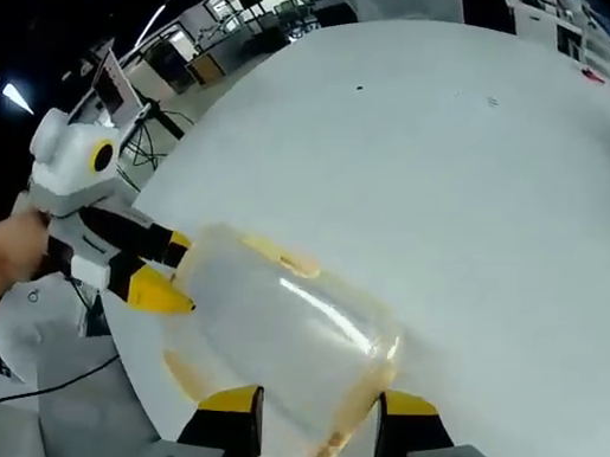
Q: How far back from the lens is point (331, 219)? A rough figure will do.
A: Maybe 0.24 m.
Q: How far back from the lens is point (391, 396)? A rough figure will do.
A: Maybe 0.09 m.
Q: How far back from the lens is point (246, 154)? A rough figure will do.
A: Maybe 0.38 m.
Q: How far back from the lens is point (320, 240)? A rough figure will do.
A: Maybe 0.23 m.
